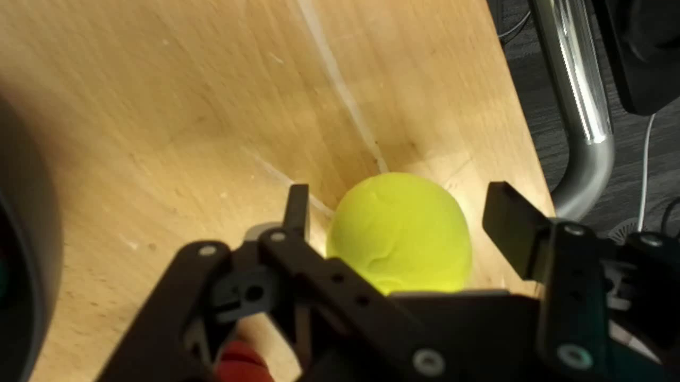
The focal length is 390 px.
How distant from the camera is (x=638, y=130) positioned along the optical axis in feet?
4.158

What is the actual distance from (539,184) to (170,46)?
186 millimetres

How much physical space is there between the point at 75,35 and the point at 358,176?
124 mm

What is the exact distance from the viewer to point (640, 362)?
0.073m

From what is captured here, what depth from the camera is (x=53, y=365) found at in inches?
7.21

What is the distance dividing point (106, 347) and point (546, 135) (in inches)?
48.58

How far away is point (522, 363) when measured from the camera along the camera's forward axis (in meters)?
0.074

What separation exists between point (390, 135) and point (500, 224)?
0.203ft

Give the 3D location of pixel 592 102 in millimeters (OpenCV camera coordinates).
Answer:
(151, -54, 234)

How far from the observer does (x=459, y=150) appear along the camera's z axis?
0.620ft

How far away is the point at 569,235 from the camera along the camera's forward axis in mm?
106

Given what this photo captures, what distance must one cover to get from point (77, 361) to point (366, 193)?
159 millimetres

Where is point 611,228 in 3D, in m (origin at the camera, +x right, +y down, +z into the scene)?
(0.929, 0.121, 1.343)

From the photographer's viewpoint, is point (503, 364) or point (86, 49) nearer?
point (503, 364)

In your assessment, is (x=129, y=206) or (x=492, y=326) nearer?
(x=492, y=326)

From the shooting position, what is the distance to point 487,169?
0.642 ft

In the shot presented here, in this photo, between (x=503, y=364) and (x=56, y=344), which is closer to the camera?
(x=503, y=364)

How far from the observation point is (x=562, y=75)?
23.3 cm

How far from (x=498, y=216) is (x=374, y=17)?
95 mm

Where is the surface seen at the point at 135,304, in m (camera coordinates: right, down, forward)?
(-0.095, 0.051, 0.180)

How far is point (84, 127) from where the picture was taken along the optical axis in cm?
15.4
